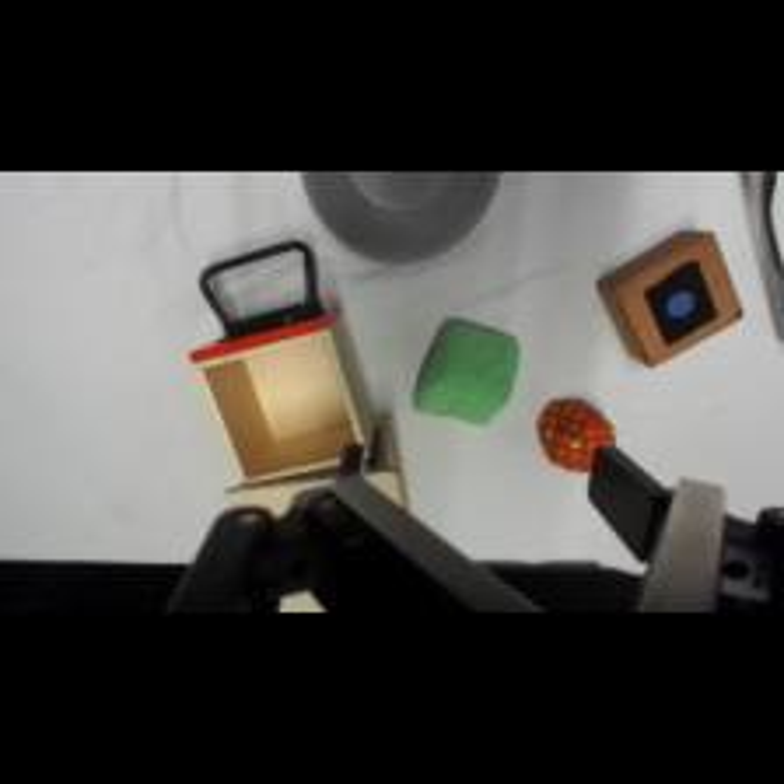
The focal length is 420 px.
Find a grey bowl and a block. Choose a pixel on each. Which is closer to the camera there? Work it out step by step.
Grey bowl: pixel (383, 215), depth ≈ 32.6 cm
Block: pixel (680, 292), depth ≈ 36.9 cm
Comparison: 32.6 < 36.9
Closer to the camera: grey bowl
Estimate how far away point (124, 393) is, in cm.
43.9
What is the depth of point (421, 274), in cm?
39.8
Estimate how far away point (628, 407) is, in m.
0.450
